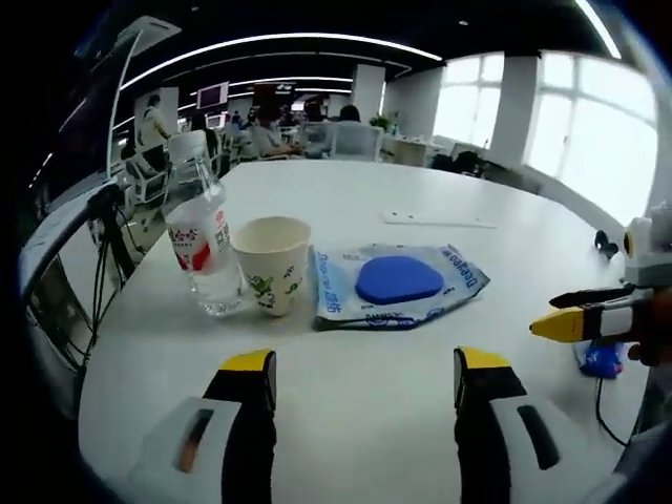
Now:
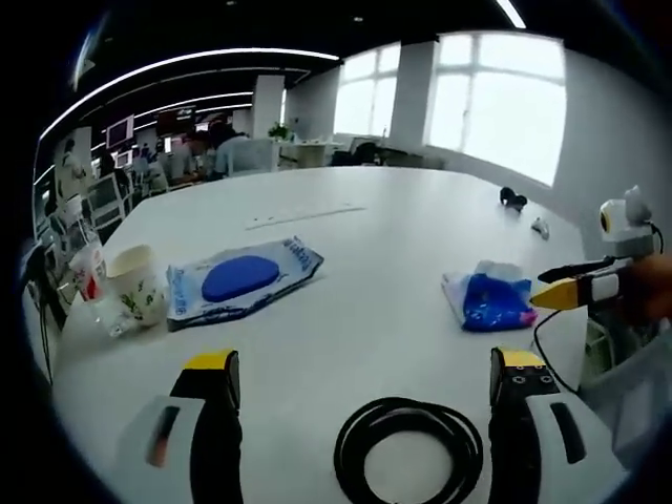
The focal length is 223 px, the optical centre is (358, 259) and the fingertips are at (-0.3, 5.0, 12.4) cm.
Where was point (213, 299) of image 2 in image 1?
[373, 301]
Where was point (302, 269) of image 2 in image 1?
[467, 286]
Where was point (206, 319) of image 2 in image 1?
[369, 324]
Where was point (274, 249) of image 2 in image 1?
[433, 256]
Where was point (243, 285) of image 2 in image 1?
[409, 291]
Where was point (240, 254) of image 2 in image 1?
[397, 253]
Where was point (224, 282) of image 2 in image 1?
[384, 283]
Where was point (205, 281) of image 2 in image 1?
[360, 277]
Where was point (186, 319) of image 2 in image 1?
[342, 321]
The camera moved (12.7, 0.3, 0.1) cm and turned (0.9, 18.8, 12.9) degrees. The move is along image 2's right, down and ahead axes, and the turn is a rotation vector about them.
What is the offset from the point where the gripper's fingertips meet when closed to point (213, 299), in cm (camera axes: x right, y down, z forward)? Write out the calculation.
Match in image 1: (373, 301)
Lens distortion: too large to triangulate
Depth by eye ≈ 22.6 cm
Right of the camera ≈ -17.5 cm
Down from the camera ≈ 4.9 cm
From the fingertips = (right, down, depth) - fingertips = (-17.5, 4.9, 22.6) - (-0.3, 5.0, 12.4) = (-17.2, -0.1, 10.2) cm
Between the fingers? no
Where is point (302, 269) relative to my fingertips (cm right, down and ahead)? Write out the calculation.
Match in image 1: (467, 286)
Lens distortion: too large to triangulate
Depth by eye ≈ 29.0 cm
Right of the camera = (x - centre x) * depth / focal length = (302 - 358) * 29.0 / 223 = -7.3 cm
Down from the camera = (y - centre y) * depth / focal length = (269 - 259) * 29.0 / 223 = 1.3 cm
From the fingertips = (right, down, depth) - fingertips = (-7.3, 1.3, 29.0) - (-0.3, 5.0, 12.4) = (-7.0, -3.7, 16.6) cm
Between the fingers? no
